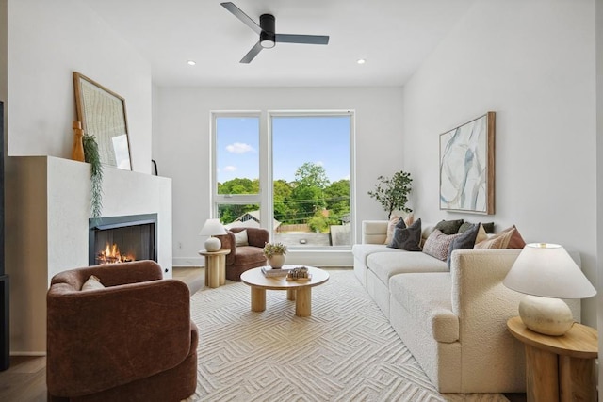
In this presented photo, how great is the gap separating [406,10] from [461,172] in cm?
172

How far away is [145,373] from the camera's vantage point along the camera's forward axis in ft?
5.01

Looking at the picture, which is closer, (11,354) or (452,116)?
(11,354)

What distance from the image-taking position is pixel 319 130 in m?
5.31

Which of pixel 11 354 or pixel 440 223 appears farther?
pixel 440 223

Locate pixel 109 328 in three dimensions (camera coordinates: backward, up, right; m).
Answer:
(-1.45, -0.59, -0.90)

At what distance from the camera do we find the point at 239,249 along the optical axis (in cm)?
443

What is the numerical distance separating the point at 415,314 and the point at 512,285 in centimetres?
69

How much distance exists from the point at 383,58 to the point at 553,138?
2.55 meters

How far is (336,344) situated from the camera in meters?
2.40

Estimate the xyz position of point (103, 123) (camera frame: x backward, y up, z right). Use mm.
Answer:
(-3207, 797, -2045)

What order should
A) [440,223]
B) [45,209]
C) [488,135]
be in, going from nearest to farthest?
[45,209] < [488,135] < [440,223]

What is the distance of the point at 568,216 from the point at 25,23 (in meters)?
4.05

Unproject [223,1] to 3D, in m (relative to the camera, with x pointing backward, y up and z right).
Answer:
(-2.92, 1.88, -0.73)

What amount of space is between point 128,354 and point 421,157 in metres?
4.11

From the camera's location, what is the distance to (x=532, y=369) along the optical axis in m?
1.53

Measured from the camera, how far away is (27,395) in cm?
179

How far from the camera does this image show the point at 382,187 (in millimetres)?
5164

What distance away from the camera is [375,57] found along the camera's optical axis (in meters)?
4.08

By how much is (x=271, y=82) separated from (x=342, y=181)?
6.46 feet

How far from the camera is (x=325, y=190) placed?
5289 millimetres

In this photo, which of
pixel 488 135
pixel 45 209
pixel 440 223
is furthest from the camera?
pixel 440 223
